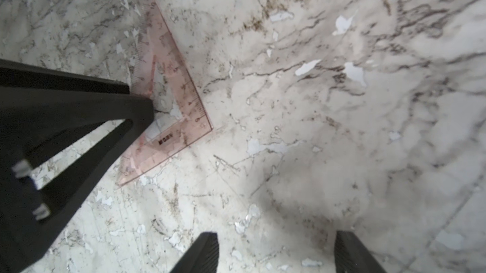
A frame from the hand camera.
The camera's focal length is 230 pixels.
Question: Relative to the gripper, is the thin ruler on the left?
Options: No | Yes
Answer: Yes

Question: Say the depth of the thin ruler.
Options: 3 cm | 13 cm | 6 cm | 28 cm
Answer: 13 cm

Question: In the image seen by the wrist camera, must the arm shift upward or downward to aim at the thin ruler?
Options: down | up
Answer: up

